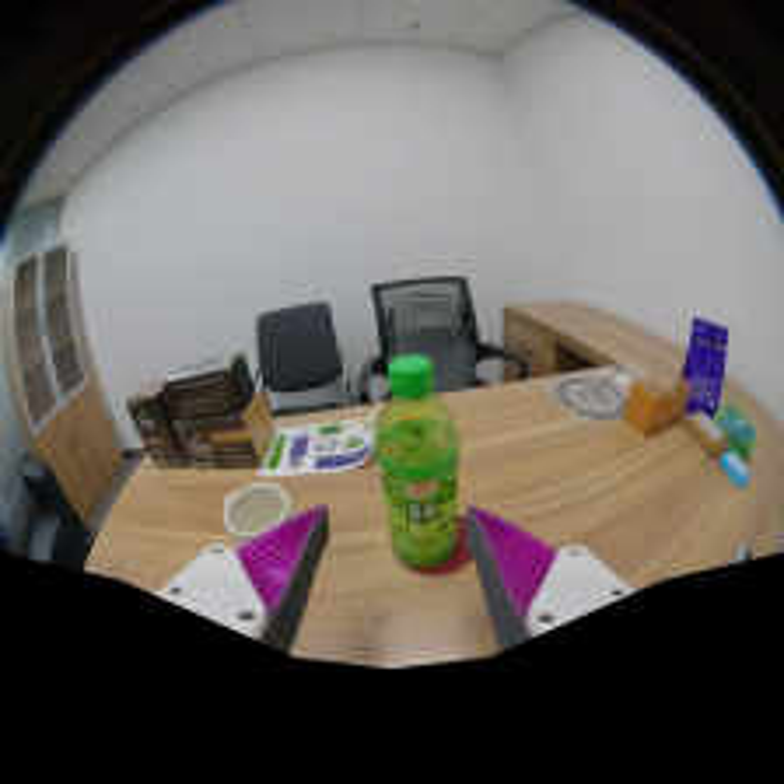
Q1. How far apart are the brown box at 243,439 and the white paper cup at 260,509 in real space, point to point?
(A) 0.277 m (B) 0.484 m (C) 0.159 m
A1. C

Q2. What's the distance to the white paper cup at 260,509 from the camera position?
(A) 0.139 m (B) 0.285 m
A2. B

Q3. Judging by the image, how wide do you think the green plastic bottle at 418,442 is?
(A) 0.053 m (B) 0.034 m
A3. A

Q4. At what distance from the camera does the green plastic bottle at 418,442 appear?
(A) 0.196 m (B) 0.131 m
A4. A

